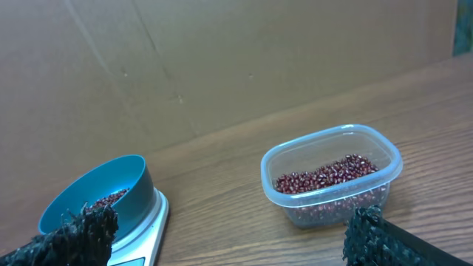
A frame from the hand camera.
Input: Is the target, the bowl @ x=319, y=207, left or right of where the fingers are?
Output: right
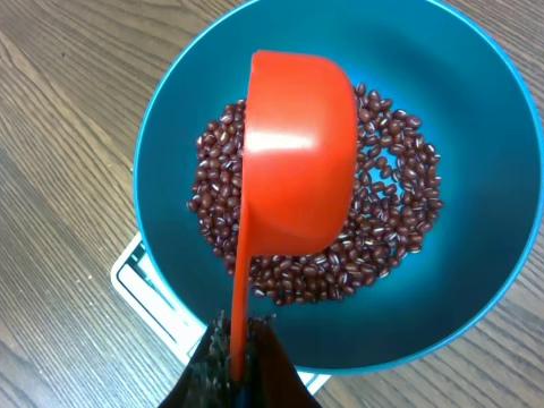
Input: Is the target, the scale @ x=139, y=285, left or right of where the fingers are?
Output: left
